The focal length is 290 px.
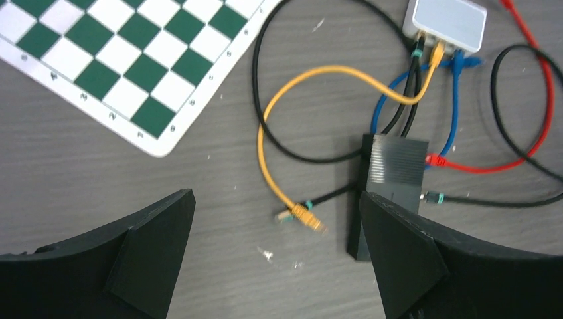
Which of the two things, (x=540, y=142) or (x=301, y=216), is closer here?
(x=301, y=216)

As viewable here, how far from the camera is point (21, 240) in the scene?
0.929 ft

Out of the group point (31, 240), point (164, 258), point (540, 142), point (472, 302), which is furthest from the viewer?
point (540, 142)

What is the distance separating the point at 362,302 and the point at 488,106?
0.315 metres

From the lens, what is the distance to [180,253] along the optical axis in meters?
0.129

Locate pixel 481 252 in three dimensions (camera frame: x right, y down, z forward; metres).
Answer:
(0.048, 0.022, 0.067)

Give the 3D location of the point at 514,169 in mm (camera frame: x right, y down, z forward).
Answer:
(316, 13, 385)

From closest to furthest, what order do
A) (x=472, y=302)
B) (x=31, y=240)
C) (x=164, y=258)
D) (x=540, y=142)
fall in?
(x=472, y=302) → (x=164, y=258) → (x=31, y=240) → (x=540, y=142)

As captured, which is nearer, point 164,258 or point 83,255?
point 83,255

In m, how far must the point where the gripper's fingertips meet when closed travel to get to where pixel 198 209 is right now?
0.190

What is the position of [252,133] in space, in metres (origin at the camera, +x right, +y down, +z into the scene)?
(-0.034, -0.031, 0.336)

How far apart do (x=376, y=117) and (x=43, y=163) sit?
0.378 m

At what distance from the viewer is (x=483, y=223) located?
366mm

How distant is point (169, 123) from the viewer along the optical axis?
32.2 centimetres

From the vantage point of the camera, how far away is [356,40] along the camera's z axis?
37.6 cm

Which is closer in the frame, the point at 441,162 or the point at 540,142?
the point at 441,162

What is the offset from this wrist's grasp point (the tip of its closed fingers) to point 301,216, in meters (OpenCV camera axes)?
(0.025, 0.041, 0.153)

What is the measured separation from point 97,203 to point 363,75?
0.310 metres

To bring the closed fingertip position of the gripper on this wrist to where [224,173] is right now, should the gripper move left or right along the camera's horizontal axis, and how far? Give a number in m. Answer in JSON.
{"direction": "left", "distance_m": 0.062}

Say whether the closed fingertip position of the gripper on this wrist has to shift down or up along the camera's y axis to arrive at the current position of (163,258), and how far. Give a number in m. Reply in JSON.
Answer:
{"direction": "down", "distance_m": 0.020}

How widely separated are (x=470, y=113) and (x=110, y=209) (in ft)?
1.514

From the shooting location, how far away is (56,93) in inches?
12.11

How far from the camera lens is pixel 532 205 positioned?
363 millimetres

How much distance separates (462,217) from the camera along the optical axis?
363 mm

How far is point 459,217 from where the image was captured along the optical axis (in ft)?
1.188

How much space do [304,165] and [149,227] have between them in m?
0.252

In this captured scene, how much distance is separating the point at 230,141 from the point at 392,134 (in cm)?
20.4
